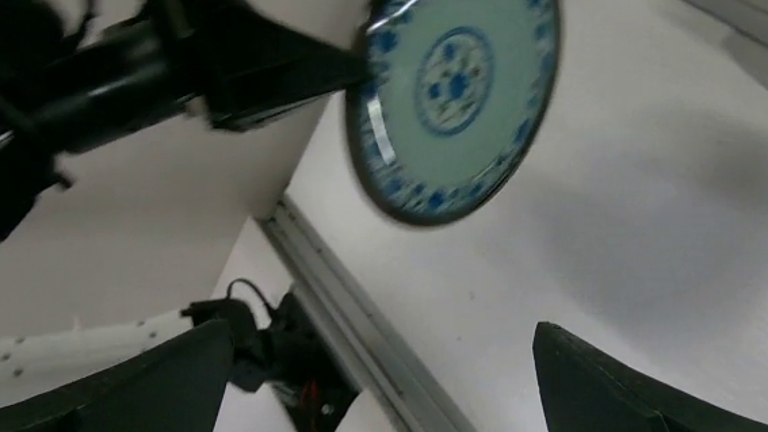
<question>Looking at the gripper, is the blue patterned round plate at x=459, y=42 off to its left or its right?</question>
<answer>right</answer>
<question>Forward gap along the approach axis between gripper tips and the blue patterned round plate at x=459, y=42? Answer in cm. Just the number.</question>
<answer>17.7</answer>
